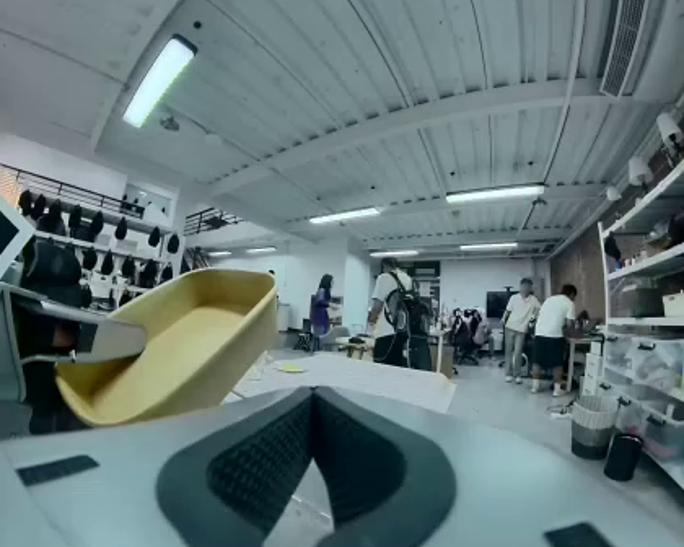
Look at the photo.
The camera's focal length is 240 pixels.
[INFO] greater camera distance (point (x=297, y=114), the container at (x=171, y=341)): Point (x=297, y=114).
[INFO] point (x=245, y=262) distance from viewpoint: 602cm.
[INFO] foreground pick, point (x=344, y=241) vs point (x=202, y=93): Point (x=202, y=93).
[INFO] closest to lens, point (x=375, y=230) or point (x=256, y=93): Point (x=256, y=93).
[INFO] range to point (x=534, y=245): 486cm.
